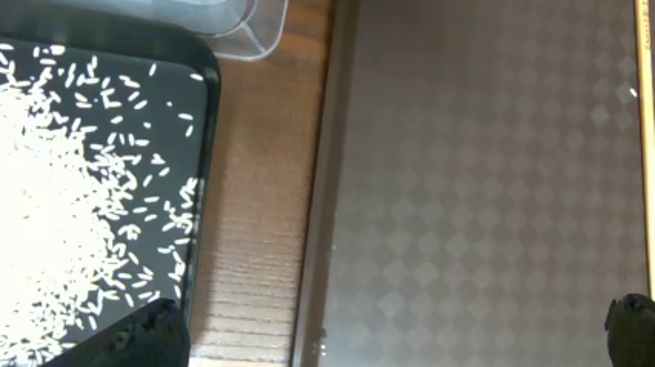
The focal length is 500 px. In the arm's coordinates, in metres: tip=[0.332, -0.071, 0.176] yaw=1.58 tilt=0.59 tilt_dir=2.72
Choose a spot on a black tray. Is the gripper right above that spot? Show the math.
Black tray: at (129, 43)
Going straight down, the gripper lands at: (301, 233)
Gap right in the picture ≈ -0.088 m
Gap up in the picture ≈ 0.096 m
Picture right, in the arm's axes = (cos(yaw), sin(yaw)) = (cos(1.58), sin(1.58)) = (-0.009, 1.000)
Picture up, in the arm's axes = (-sin(yaw), cos(yaw)) = (-1.000, -0.009)
Move = gap right × picture right + gap up × picture up = -0.088 × (-0.009, 1.000) + 0.096 × (-1.000, -0.009) = (-0.095, -0.089) m
Goal = tip + move = (0.332, -0.071) + (-0.095, -0.089) = (0.237, -0.160) m
Length of the move = √((-0.095)² + (-0.089)²) = 0.130 m
Lined up (within 0.02 m)? 0.130 ≥ 0.02, so no
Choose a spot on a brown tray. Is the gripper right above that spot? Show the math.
Brown tray: at (474, 254)
Going straight down, the gripper lands at: (301, 233)
Gap right in the picture ≈ 0.100 m
Gap up in the picture ≈ -0.014 m
Picture right, in the arm's axes = (cos(yaw), sin(yaw)) = (cos(1.58), sin(1.58)) = (-0.009, 1.000)
Picture up, in the arm's axes = (-sin(yaw), cos(yaw)) = (-1.000, -0.009)
Move = gap right × picture right + gap up × picture up = 0.100 × (-0.009, 1.000) + (-0.014) × (-1.000, -0.009) = (0.013, 0.100) m
Goal = tip + move = (0.332, -0.071) + (0.013, 0.100) = (0.345, 0.029) m
Length of the move = √(0.013² + 0.100²) = 0.101 m
Lined up (within 0.02 m)? 0.101 ≥ 0.02, so no
